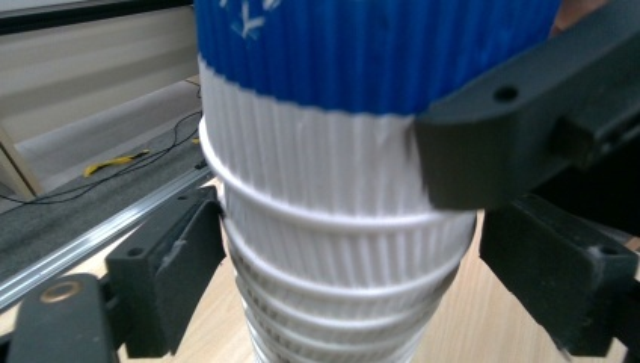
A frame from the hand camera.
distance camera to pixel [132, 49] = 145.6 centimetres
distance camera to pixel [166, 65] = 164.1 centimetres
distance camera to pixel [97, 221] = 126.9 centimetres
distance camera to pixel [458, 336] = 34.3 centimetres
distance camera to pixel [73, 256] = 113.2 centimetres
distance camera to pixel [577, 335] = 6.6 centimetres
